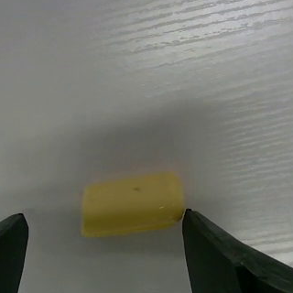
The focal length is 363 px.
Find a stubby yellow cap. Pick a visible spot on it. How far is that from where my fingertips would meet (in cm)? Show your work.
Where the fingertips would meet: at (104, 220), depth ~ 14.9 cm
Stubby yellow cap: at (132, 202), depth ~ 15.3 cm
Ahead = object depth - fingertip depth = 15.3 - 14.9 = 0.4 cm
Right of the fingertips ~ 1.2 cm
Down from the fingertips ~ -0.7 cm
Distance = sqrt(ahead**2 + right**2 + down**2) = sqrt(0.4**2 + 1.2**2 + (-0.7)**2) = 1.4 cm
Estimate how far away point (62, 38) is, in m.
0.151
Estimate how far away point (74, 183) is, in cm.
16.5
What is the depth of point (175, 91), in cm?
15.0
